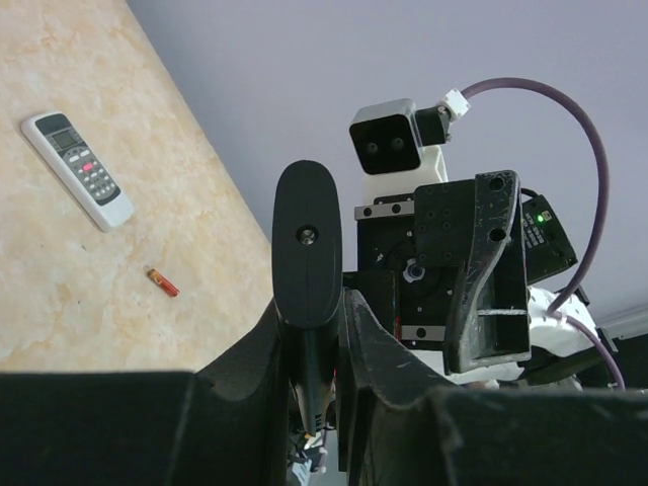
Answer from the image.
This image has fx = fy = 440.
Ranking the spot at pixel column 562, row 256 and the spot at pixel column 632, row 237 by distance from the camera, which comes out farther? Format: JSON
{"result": "spot at pixel column 632, row 237"}
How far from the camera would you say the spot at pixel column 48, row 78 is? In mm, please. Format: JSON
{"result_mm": 486}
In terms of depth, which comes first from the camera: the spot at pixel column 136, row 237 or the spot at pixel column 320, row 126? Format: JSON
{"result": "spot at pixel column 136, row 237"}
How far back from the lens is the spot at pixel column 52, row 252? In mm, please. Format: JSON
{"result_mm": 405}
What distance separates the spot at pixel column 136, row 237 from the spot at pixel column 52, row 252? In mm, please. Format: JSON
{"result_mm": 114}
